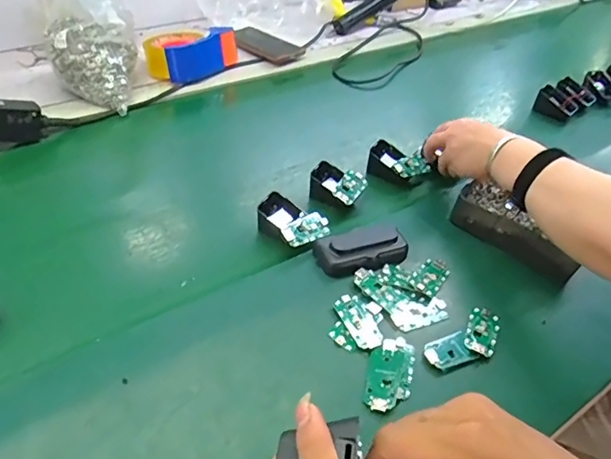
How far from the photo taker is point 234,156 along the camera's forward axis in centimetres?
96.8

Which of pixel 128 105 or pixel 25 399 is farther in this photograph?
pixel 128 105

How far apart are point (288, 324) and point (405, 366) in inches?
4.82

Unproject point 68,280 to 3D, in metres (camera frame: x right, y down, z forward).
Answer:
(-0.245, 0.053, 0.518)

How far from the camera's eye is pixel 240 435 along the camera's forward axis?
43.2 centimetres

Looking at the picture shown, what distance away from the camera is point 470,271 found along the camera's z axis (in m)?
0.599

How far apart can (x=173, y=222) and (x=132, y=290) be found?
10.9 cm

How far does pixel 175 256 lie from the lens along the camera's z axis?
0.563 meters

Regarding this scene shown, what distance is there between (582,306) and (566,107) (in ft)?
1.540

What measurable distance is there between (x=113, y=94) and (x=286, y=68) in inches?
12.97

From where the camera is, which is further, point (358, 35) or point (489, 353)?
point (358, 35)

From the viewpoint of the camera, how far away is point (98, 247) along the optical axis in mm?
544

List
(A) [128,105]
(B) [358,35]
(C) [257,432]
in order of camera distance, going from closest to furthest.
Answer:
1. (C) [257,432]
2. (A) [128,105]
3. (B) [358,35]

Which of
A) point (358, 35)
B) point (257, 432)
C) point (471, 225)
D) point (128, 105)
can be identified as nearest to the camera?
point (257, 432)

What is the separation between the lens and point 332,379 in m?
0.474

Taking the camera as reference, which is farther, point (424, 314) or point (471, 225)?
point (471, 225)

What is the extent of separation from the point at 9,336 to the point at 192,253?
0.196 metres

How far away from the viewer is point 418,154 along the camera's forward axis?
2.372 feet

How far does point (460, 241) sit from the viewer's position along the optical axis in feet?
2.082

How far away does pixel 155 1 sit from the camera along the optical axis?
2.026m

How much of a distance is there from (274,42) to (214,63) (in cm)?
19.7

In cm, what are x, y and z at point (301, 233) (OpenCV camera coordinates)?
(-0.5, 0.5, 58.5)

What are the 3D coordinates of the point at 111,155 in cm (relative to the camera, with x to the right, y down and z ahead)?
(-30.9, -11.8, 79.7)
